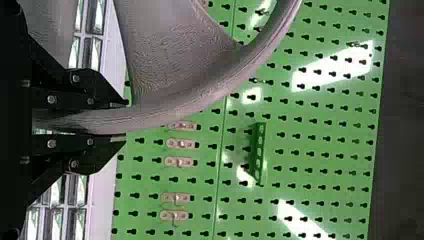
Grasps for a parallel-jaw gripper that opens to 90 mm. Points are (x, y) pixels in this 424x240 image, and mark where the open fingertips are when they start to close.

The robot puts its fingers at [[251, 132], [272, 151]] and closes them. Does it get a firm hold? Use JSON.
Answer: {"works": true}

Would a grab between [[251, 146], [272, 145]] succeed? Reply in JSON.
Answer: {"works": true}

